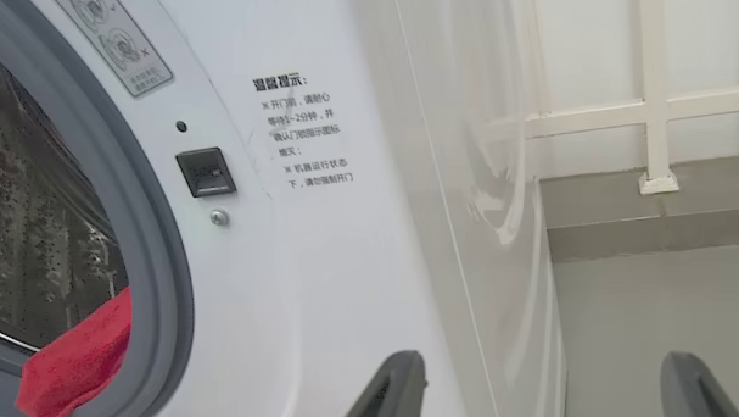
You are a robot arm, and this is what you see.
the point at (694, 193) or the point at (174, 14) in front:
The point at (174, 14).
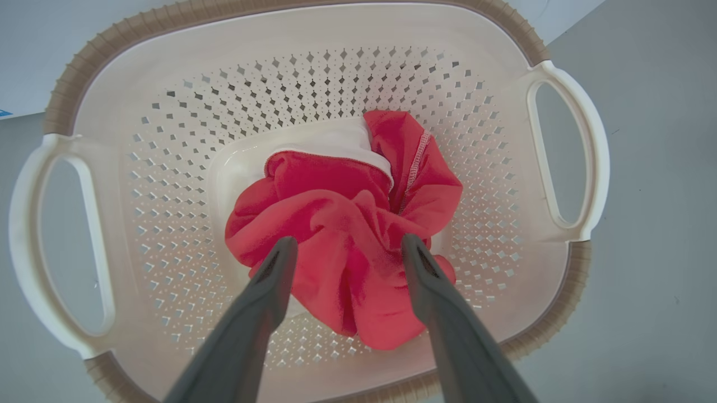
the point at (478, 48) or the point at (429, 104) in front:
The point at (478, 48).
